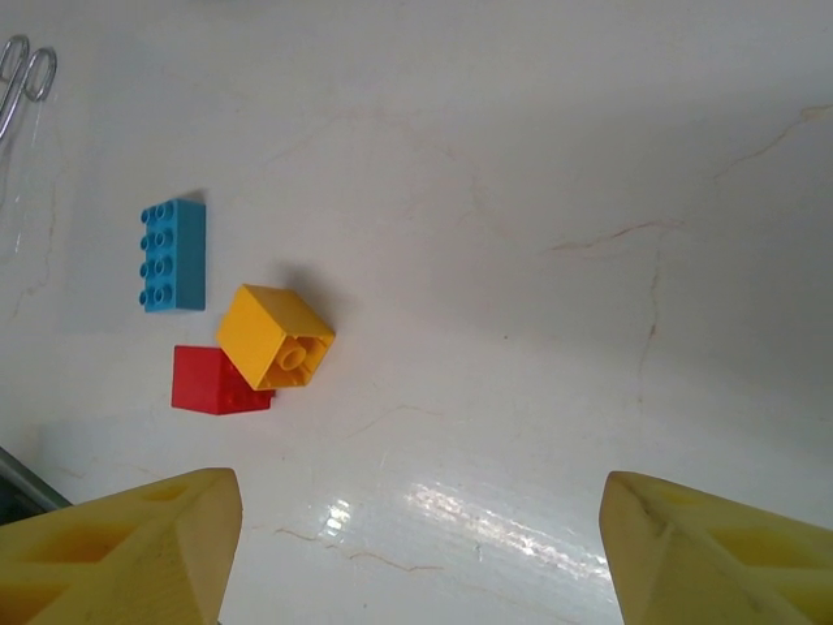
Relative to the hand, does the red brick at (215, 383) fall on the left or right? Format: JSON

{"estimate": "left"}

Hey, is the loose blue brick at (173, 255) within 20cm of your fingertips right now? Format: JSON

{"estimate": false}

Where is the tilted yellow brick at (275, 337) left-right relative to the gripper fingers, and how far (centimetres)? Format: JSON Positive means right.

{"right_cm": -6.1}

